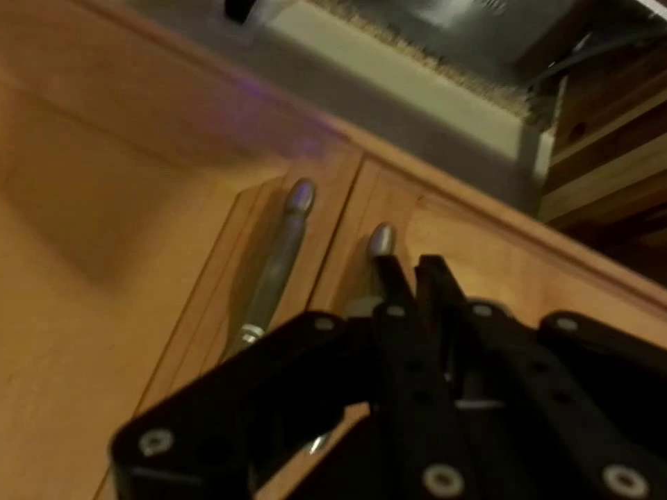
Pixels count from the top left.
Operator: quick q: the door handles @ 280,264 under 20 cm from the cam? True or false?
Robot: False.
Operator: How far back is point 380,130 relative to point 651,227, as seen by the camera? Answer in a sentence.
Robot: Point 380,130 is farther by 13.4 cm.
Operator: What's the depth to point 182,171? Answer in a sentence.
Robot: Its depth is about 27.8 cm.
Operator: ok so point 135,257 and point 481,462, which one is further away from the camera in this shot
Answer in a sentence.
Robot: Point 135,257 is deeper.
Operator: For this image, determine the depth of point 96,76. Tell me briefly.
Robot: 26.9 cm from the camera.
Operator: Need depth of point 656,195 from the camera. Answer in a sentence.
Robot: The camera is 52.9 cm from point 656,195.
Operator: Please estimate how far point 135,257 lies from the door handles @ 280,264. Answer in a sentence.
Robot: That's roughly 7.5 cm.
